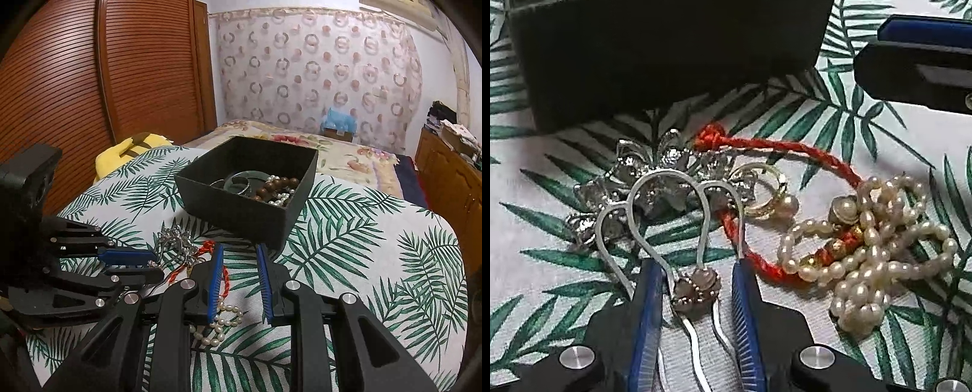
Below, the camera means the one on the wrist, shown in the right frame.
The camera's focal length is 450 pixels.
(1) Estimate how far from the lens the black box at pixel (x=672, y=32) is. Give it in centimetres. Reply in plain English.
Solution: From the lens, the black box at pixel (x=672, y=32) is about 14.7 cm away.
(2) Who's farther from the camera here, point (x=555, y=365) or point (x=849, y=291)? Reply in plain English.
Solution: Between point (x=555, y=365) and point (x=849, y=291), the greater distance from the camera belongs to point (x=849, y=291).
(3) At what distance from the camera does point (x=861, y=277) appear? Give it in centimetres. Reply in plain English.
Solution: The estimated depth of point (x=861, y=277) from the camera is 13.2 cm.
(4) distance from camera to point (x=614, y=224)? Give it in centimetres. Reply in plain English.
Solution: The distance from the camera to point (x=614, y=224) comes out to 13.5 cm.
(5) I want to know how far point (x=861, y=277) is from the black box at pixel (x=672, y=32). Give it in centimetres. Reply in plain English.
Solution: A straight line from point (x=861, y=277) to the black box at pixel (x=672, y=32) would be 10.3 cm long.
(6) If you measured straight from point (x=903, y=193) to point (x=792, y=25) with a ruler, what would you get? Give it in centimetres. Reply in plain English.
Solution: The actual distance between point (x=903, y=193) and point (x=792, y=25) is close to 8.0 cm.
(7) Looking at this photo, what's the depth of point (x=792, y=25)? Give it in centimetres. Reply in plain English.
Solution: The depth at point (x=792, y=25) is 17.0 cm.
(8) Camera distance of point (x=903, y=193)? Give it in centimetres. Reply in plain English.
Solution: Seen from the camera, point (x=903, y=193) lies at a depth of 16.2 cm.
